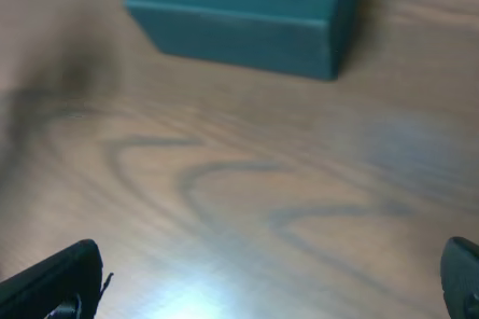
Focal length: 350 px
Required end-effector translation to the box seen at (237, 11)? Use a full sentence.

The arm brings its fingertips to the box seen at (237, 11) by translating the gripper 2.5cm to the left, 4.7cm up and 23.5cm forward.

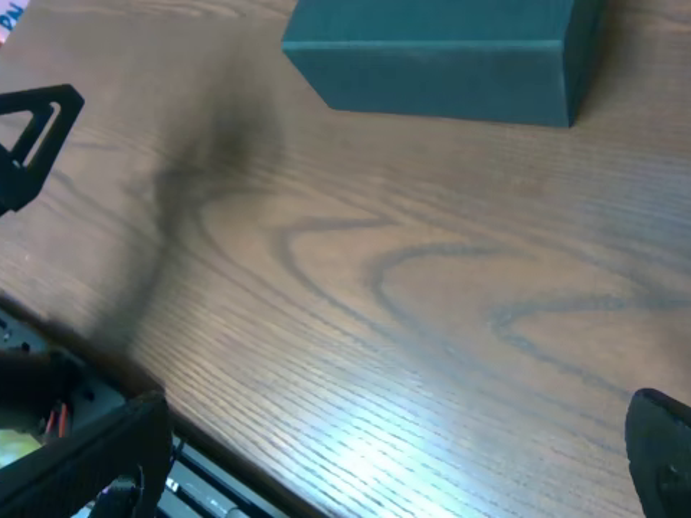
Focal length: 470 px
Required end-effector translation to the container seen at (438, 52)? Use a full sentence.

The arm brings its fingertips to the container by translating the gripper 2.7cm to the right, 6.7cm up and 24.0cm forward.

